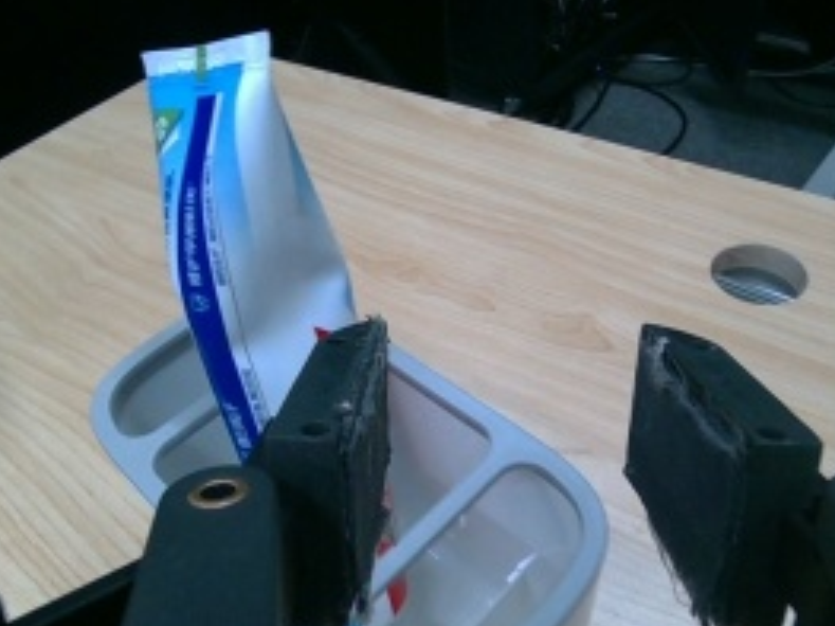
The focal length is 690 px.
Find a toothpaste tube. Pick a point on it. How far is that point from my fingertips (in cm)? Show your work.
Where the fingertips would meet: pixel (510, 395), depth ≈ 11.2 cm
Toothpaste tube: pixel (252, 252), depth ≈ 16.0 cm
Ahead = object depth − fingertip depth = 16.0 − 11.2 = 4.8 cm
Right of the fingertips ≈ -5.6 cm
Down from the fingertips ≈ -3.0 cm
Distance = √(ahead² + right² + down²) = √(4.8² + (-5.6)² + (-3.0)²) = 8.0 cm
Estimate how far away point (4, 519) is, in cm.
31.3
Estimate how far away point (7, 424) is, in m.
0.353
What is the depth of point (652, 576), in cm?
26.6
